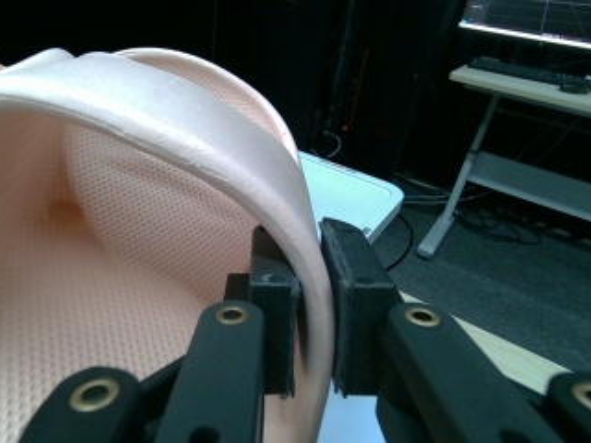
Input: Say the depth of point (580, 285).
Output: I'd say 179.1cm.
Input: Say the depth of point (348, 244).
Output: I'd say 9.3cm.
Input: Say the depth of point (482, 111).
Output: I'd say 194.4cm.
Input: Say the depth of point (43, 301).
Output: I'd say 13.7cm.
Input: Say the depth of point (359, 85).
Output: I'd say 203.5cm.
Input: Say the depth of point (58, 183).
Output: I'd say 15.8cm.
